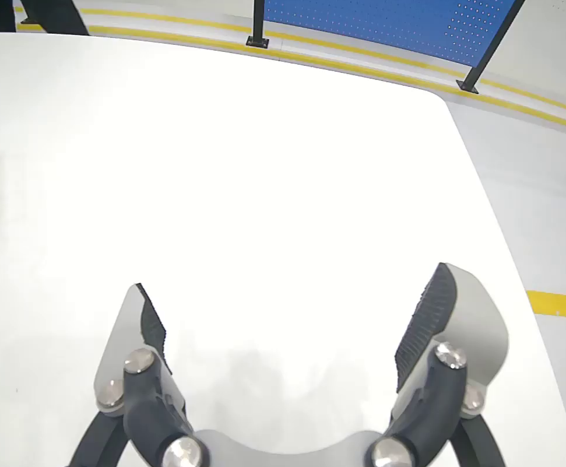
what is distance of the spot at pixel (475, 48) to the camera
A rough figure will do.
169 cm
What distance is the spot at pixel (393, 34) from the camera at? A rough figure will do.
169 cm
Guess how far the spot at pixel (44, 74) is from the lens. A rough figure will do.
34 cm
